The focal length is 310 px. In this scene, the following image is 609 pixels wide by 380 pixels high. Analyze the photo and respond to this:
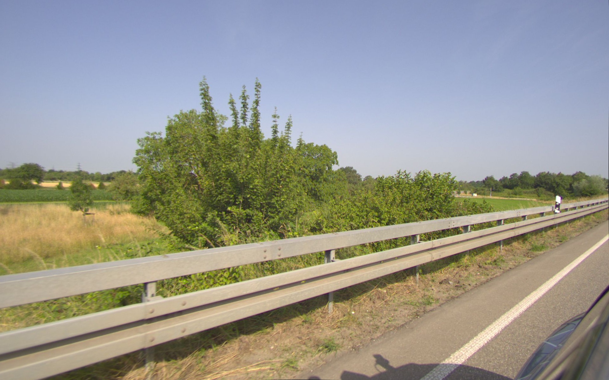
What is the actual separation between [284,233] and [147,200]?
31.4 metres

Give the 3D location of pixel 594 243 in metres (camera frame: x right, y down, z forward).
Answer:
(8.14, 1.52, 8.72)

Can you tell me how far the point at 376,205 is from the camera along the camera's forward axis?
9.88 m

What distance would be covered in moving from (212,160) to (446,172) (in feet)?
32.9

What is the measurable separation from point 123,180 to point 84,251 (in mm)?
53077

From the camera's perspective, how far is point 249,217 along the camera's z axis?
706 centimetres

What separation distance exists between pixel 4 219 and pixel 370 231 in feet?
94.4

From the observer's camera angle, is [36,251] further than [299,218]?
Yes

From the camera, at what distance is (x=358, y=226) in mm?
10144

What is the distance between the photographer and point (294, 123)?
24.6 feet

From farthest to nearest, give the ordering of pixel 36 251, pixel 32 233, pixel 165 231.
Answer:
pixel 32 233 > pixel 36 251 > pixel 165 231

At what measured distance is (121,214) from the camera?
28109 mm

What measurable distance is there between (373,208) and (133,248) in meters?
17.3

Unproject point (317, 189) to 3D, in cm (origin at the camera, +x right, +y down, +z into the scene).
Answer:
(349, 52, 6354)

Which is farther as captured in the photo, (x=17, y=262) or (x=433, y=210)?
(x=17, y=262)

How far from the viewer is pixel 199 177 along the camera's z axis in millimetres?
7439

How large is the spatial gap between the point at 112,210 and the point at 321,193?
1529 inches

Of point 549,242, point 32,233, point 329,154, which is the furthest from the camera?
point 329,154

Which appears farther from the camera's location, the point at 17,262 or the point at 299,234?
the point at 17,262

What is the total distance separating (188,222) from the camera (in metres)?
6.65

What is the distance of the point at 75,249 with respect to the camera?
1901 cm

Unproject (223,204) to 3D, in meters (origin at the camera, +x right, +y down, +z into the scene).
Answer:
(-1.71, 0.39, 7.02)

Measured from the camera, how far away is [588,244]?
8440mm
